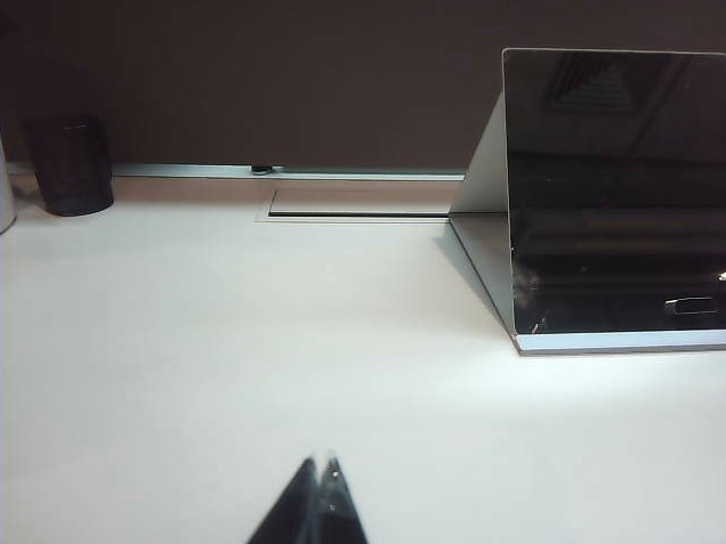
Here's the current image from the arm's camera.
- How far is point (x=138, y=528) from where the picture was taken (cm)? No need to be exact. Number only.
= 26
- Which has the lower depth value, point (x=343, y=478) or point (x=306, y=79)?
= point (x=343, y=478)
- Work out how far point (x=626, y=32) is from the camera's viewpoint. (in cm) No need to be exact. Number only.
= 61
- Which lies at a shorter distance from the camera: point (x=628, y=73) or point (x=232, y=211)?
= point (x=628, y=73)
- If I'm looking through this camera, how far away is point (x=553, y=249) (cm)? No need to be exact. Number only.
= 42
